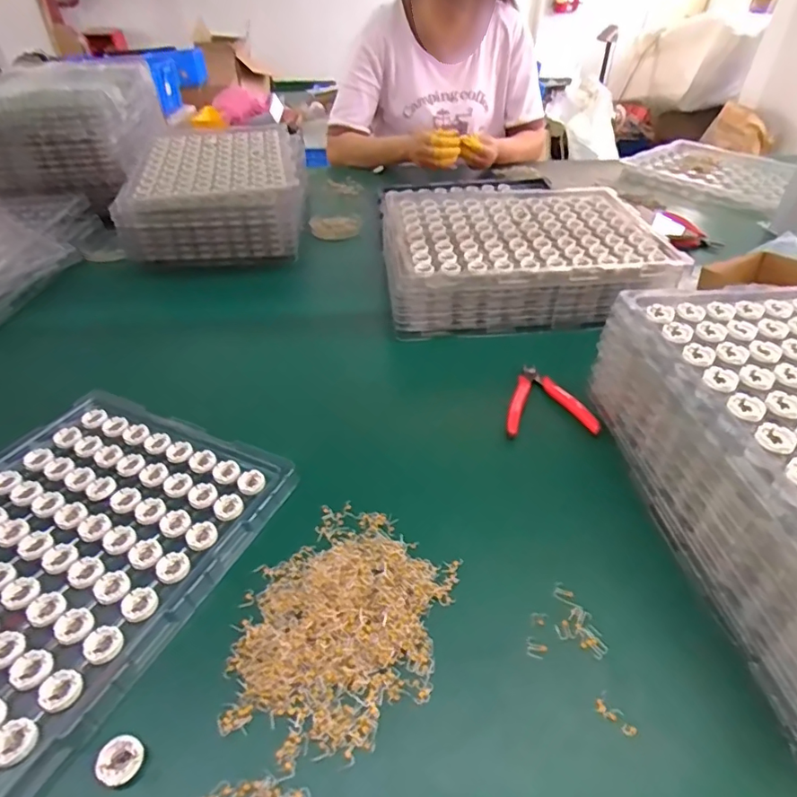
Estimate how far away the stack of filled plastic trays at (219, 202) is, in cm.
92.4
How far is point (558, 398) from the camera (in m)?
0.529
